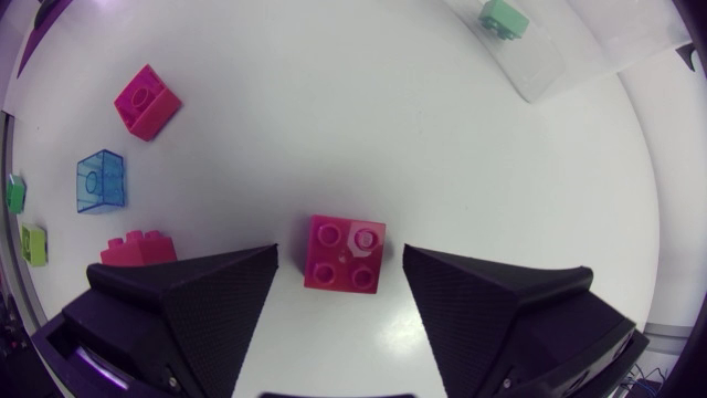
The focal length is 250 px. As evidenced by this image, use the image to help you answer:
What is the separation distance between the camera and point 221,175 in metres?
0.119

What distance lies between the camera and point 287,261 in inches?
4.60

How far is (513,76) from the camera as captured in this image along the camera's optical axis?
152 mm

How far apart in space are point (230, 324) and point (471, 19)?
252 mm

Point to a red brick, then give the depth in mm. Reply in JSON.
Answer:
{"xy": [139, 245], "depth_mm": 82}

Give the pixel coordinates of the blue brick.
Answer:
[102, 180]

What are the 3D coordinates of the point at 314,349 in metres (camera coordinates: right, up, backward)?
(-0.015, -0.085, -0.111)

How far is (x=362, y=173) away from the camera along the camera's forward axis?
0.418ft

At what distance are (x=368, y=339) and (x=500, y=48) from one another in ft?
0.765

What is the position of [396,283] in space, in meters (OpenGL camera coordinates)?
(0.027, -0.050, -0.121)

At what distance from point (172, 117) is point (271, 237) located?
3.65 inches

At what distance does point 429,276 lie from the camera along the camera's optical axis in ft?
0.270

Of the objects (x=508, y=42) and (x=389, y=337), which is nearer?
(x=389, y=337)

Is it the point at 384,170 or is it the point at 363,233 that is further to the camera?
the point at 384,170

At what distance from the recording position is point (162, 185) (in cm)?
11.4

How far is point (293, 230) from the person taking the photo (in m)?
0.119

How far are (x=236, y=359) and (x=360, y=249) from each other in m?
0.067

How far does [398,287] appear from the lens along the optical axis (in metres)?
0.120

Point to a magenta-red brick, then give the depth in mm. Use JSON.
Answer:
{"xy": [148, 102], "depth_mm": 101}

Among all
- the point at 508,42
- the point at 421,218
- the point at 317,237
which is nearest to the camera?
the point at 317,237
